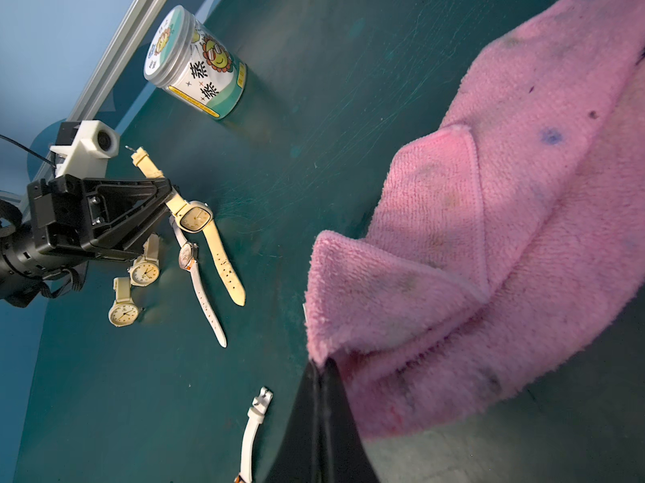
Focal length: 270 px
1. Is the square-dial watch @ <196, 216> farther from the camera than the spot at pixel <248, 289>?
yes
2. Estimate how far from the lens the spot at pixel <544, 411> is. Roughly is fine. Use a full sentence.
Seen from the camera, the spot at pixel <544, 411> lies at a depth of 13 centimetres.
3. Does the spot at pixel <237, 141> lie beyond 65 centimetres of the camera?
no
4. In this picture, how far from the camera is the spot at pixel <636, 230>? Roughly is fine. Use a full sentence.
The depth of the spot at pixel <636, 230> is 11 centimetres.
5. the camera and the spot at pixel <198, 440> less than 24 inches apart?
yes
